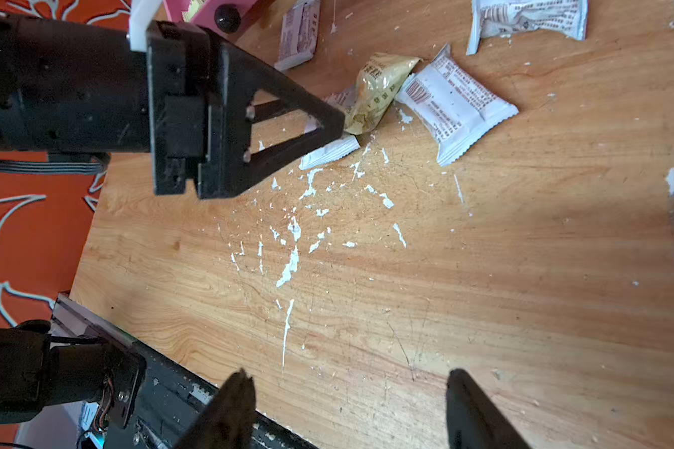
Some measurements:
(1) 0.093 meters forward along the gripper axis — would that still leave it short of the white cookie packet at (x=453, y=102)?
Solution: Yes.
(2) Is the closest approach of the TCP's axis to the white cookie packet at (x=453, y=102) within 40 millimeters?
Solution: No.
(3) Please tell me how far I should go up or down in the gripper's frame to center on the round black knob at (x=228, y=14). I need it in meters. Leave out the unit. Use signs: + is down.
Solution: -0.090
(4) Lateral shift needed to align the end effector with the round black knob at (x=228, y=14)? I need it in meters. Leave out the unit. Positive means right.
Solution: -0.148
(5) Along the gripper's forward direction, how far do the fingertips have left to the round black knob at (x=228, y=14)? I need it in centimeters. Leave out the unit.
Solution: 39.3
